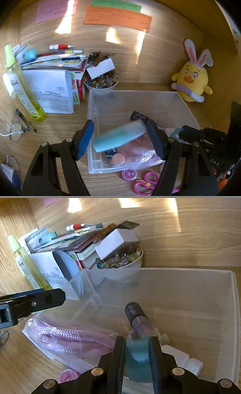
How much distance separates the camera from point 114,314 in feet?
0.92

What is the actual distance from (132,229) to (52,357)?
309 millimetres

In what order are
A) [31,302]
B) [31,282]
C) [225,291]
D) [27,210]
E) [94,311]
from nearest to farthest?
1. [31,302]
2. [225,291]
3. [94,311]
4. [31,282]
5. [27,210]

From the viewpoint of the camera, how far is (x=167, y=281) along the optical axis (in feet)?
0.70

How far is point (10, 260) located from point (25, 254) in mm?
149

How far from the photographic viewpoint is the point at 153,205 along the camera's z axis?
0.932 feet

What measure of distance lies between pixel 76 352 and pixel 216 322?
188mm

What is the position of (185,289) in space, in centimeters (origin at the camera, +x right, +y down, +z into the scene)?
(9.1, -1.0, 20.7)

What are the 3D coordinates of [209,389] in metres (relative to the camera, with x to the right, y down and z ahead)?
(0.044, 0.047, 0.059)

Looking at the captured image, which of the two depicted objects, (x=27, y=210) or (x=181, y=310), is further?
(x=27, y=210)

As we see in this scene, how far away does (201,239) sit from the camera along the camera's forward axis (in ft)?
0.92

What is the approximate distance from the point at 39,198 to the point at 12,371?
0.49 meters

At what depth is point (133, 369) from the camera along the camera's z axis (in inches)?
4.31

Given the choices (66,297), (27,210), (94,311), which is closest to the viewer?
(66,297)

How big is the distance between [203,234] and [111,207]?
214 millimetres

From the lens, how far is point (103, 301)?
0.32m

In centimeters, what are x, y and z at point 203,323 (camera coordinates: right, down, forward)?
(11.9, 3.9, 20.0)

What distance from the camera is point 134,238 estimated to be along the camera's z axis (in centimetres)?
33.1

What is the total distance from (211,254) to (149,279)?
0.580 ft

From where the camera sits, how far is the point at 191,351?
17.4cm

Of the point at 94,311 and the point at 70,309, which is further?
the point at 94,311

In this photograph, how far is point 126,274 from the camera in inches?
9.59

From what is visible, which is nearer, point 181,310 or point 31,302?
point 31,302
